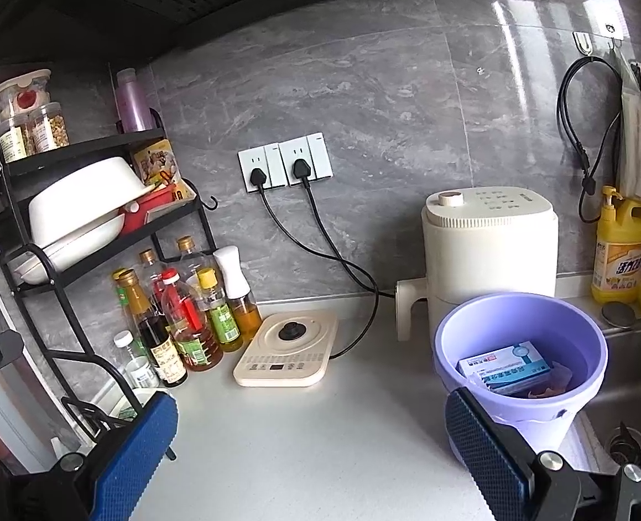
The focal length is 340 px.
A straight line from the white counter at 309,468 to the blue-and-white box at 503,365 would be 278 mm long.
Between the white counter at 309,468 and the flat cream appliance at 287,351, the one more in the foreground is the white counter.
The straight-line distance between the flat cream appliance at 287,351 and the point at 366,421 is 217 mm.
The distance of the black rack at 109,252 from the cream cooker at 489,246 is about 519 mm.
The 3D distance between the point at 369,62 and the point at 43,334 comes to 743 mm.
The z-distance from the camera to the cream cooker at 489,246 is 389 mm.
